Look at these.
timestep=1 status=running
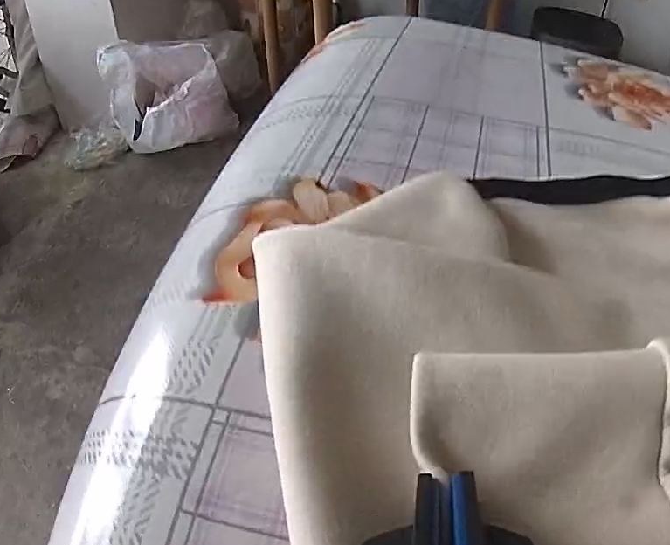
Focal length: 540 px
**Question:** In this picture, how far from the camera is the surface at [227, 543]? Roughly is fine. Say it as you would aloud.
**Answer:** Twelve centimetres.

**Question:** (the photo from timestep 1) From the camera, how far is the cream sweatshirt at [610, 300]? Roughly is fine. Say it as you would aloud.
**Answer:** Sixteen centimetres.

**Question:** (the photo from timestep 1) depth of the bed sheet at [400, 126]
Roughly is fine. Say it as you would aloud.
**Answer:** Twenty-six centimetres.

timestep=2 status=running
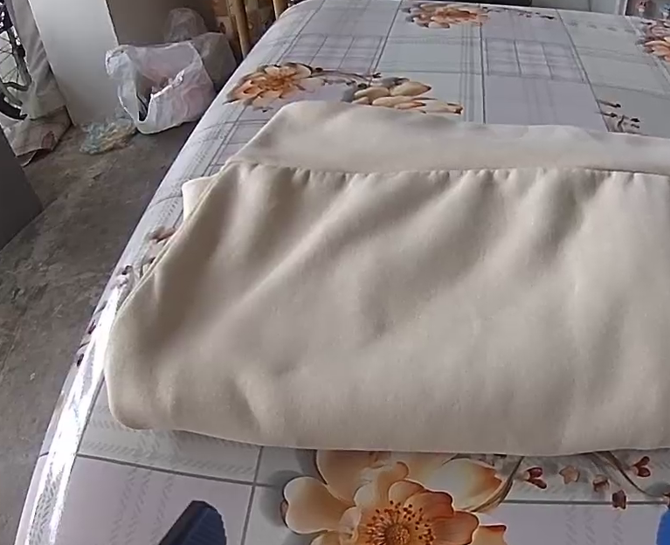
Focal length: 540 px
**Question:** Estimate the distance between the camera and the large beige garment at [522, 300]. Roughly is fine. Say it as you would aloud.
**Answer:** Twenty-two centimetres.

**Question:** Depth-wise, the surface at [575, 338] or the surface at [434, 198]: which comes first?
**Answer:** The surface at [575, 338].

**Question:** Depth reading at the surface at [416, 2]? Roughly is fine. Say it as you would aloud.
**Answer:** Sixty-two centimetres.

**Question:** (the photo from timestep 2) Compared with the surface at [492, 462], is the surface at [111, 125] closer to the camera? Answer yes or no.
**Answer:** No.

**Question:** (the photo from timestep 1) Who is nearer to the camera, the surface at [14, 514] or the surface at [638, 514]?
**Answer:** The surface at [638, 514].

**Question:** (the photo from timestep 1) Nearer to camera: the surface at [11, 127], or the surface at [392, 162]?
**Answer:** The surface at [392, 162].

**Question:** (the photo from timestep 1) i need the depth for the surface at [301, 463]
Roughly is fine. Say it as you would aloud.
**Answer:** Twelve centimetres.

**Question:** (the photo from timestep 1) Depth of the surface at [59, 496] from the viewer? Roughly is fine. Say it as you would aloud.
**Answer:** Sixty-two centimetres.

